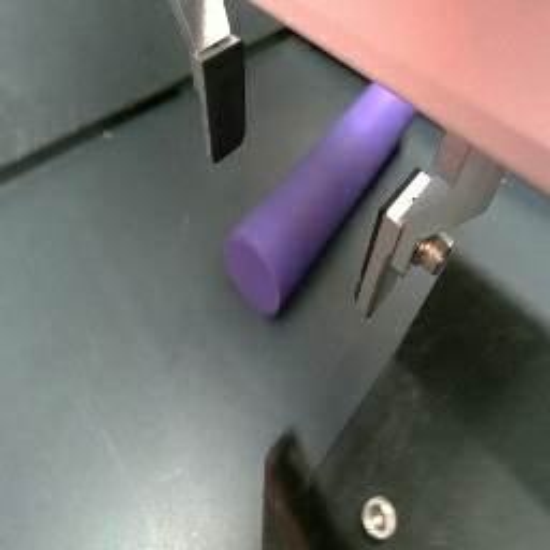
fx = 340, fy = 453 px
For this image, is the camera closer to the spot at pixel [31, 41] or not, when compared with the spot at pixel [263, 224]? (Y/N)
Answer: N.
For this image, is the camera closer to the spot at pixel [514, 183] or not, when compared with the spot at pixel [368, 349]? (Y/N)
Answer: N.
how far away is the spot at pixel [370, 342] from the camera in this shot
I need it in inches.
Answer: 6.0 in.
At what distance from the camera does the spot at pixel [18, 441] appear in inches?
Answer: 5.0 in.
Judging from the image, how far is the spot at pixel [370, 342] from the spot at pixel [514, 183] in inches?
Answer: 5.6 in.
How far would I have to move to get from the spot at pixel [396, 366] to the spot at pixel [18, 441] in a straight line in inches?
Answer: 5.9 in.
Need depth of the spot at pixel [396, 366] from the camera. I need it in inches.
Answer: 5.5 in.
